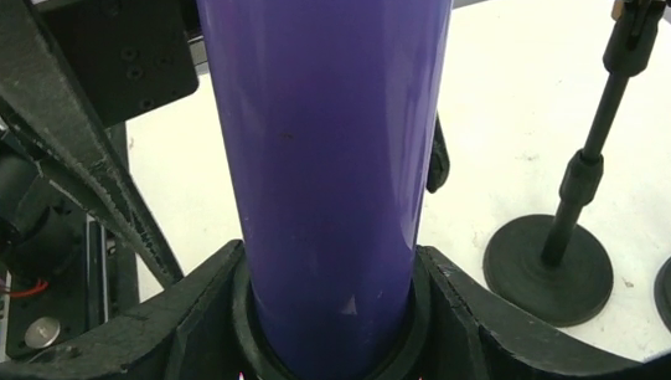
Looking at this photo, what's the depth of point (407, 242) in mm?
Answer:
Approximately 91mm.
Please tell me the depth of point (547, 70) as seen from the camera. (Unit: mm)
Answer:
Approximately 656mm.
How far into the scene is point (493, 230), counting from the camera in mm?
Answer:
Approximately 516mm.
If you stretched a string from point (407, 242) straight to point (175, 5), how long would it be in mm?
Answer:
Approximately 120mm.
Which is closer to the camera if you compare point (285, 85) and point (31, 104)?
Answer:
Point (285, 85).
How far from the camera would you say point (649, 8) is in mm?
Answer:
Approximately 272mm.
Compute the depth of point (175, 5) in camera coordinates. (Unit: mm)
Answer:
Approximately 169mm.
